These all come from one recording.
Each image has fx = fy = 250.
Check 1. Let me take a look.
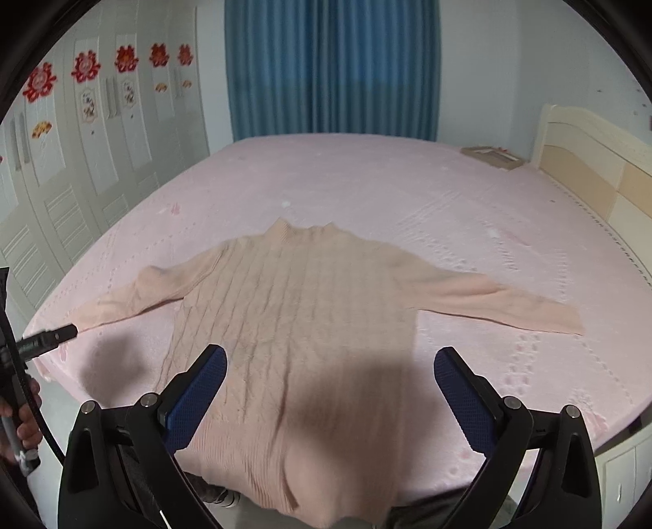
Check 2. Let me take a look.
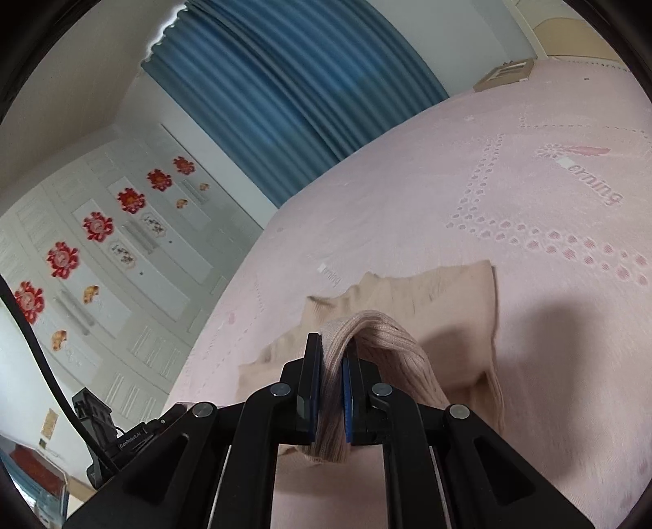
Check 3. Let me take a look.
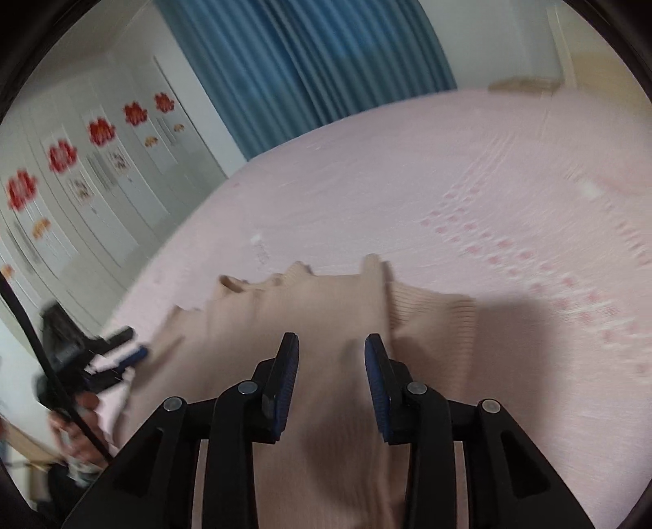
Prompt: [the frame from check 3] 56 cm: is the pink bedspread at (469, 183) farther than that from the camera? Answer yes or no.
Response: no

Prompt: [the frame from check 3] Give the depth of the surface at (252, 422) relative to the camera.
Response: Close to 6.5 cm.

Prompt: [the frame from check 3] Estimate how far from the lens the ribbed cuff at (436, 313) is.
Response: I'd estimate 16.8 cm.

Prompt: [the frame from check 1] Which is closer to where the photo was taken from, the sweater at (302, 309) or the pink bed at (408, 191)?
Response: The sweater is nearer the lens.

